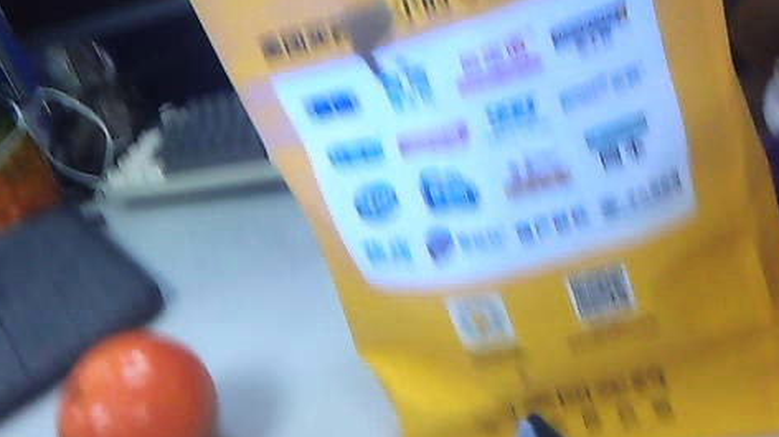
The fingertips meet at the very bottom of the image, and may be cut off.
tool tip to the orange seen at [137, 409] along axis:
16.4 centimeters
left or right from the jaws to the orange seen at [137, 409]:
left
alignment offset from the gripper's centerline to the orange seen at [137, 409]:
left by 6.9 centimeters and down by 20.5 centimeters
